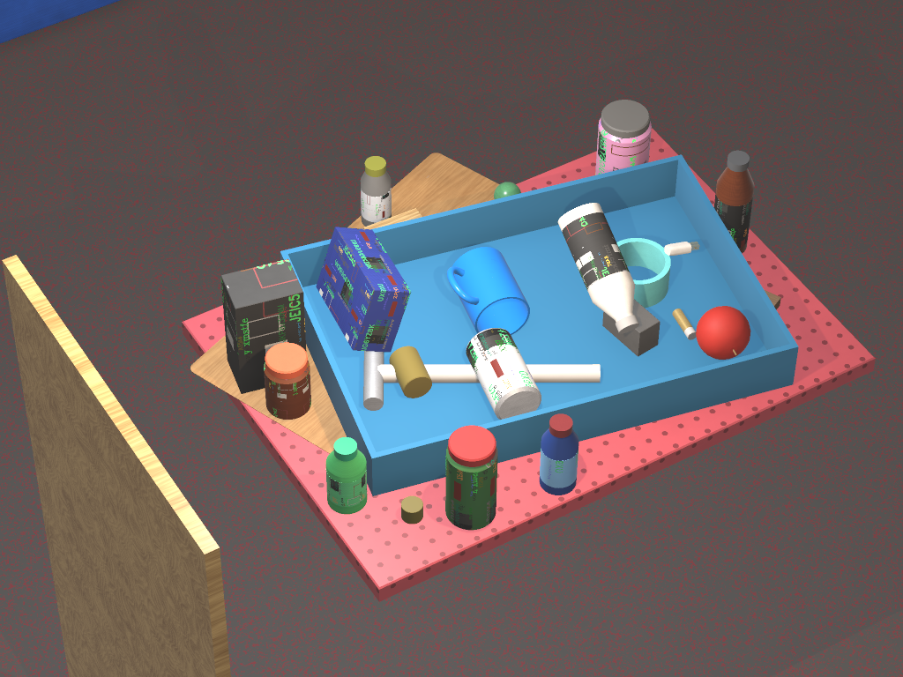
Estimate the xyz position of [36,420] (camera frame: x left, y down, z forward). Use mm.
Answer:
(563, 112, 3640)

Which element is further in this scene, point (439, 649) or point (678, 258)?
point (439, 649)

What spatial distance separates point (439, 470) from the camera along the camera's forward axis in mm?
3501

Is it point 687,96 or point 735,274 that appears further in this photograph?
point 687,96

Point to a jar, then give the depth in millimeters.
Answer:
(287, 381), 3523 millimeters

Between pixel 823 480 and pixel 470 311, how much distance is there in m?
1.086

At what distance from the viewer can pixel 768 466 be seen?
4.536 metres

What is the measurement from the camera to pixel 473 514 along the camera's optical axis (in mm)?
3425

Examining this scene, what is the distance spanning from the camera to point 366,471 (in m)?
3.446

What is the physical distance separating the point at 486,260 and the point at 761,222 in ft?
4.516

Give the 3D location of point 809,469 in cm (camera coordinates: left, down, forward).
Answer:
(-60.6, 22.1, 453.2)

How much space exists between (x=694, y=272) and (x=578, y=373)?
0.275 m

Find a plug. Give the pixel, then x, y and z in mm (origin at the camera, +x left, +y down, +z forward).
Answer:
(681, 248), at (-319, -126, 3726)

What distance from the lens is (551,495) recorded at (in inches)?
137.64

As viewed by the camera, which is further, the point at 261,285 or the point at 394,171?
the point at 394,171

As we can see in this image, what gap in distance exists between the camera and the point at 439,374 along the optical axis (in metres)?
3.608

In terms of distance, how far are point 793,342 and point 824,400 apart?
107.7 cm

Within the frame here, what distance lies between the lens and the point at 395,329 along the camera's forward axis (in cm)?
360.4

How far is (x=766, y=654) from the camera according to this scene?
4265mm
